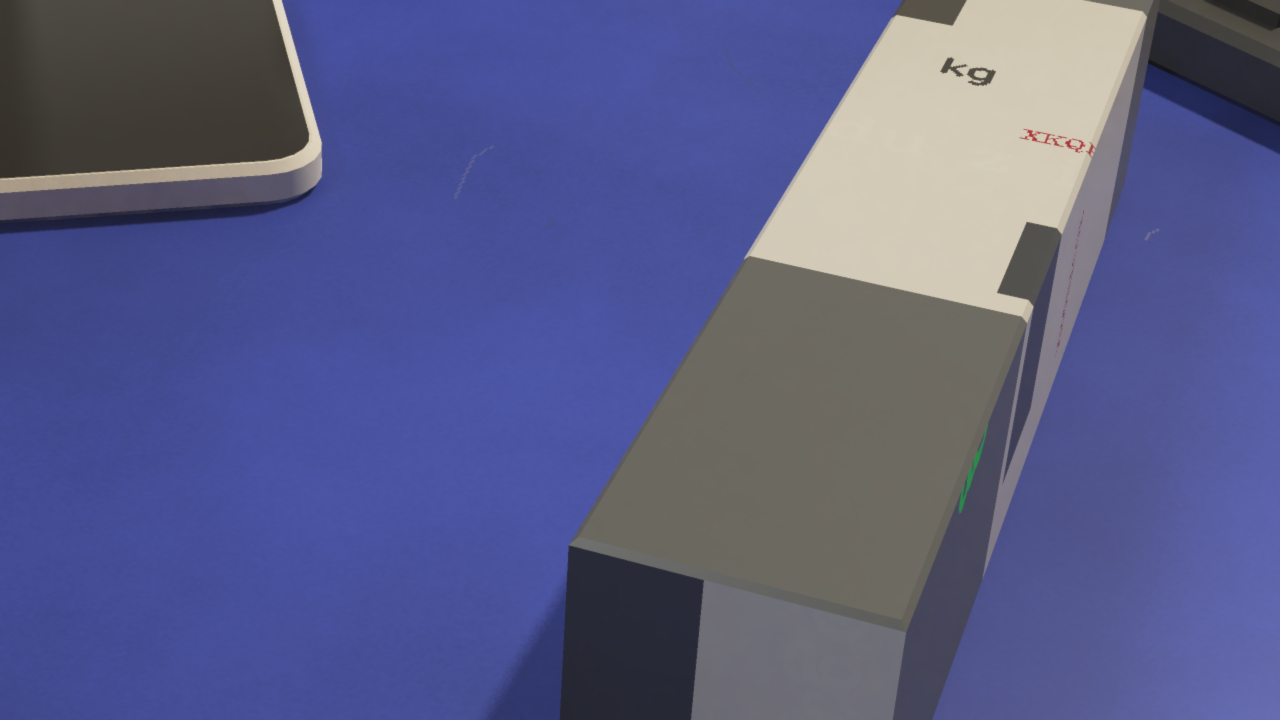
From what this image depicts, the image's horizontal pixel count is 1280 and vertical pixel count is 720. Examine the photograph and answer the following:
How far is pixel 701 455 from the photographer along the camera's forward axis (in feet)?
0.879

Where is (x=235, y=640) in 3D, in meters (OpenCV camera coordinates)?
(-0.052, 0.036, 0.302)

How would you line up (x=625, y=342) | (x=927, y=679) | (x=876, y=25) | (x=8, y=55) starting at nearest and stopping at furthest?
1. (x=927, y=679)
2. (x=625, y=342)
3. (x=8, y=55)
4. (x=876, y=25)

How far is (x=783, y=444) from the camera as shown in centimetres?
27.1

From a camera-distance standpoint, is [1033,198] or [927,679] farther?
[1033,198]

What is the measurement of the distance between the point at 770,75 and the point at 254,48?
0.316 feet

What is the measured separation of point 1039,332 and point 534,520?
74 millimetres

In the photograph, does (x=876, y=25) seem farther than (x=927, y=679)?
Yes

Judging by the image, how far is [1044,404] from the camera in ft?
1.164

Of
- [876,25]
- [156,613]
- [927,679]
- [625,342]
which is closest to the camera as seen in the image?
[927,679]

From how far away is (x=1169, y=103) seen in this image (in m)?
0.445

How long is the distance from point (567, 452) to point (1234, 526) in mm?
95

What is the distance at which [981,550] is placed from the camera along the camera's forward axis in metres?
0.308

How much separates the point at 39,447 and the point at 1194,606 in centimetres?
16.2

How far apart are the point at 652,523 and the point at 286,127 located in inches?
6.54

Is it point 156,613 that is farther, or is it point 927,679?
point 156,613

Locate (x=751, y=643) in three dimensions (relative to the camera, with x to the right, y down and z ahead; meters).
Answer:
(0.012, 0.030, 0.253)

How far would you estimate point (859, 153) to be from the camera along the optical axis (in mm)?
331

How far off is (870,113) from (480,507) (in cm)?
8.0

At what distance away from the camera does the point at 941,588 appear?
0.885ft

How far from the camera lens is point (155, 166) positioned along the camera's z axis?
38.7 centimetres

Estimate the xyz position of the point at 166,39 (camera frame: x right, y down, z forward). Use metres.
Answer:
(-0.085, -0.058, 0.425)

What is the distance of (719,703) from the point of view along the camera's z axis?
259 millimetres
